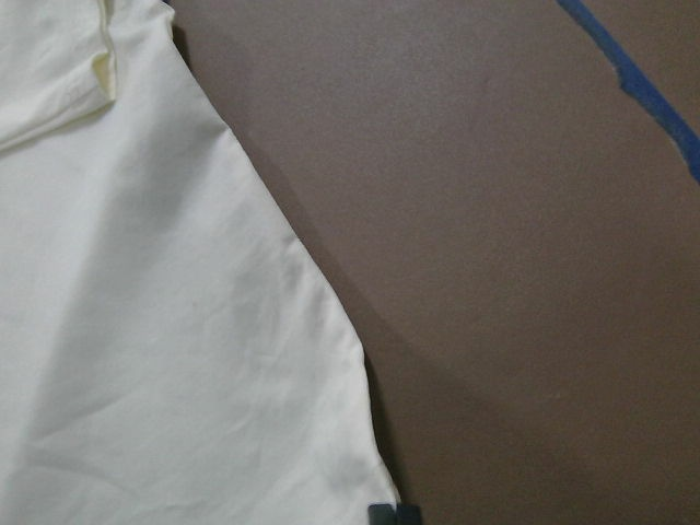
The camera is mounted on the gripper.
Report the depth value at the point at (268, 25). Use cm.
24
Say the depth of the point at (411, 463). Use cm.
19
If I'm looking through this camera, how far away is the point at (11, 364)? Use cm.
24
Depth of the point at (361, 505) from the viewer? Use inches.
7
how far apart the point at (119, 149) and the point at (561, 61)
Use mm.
200
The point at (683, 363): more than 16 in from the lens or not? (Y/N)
N
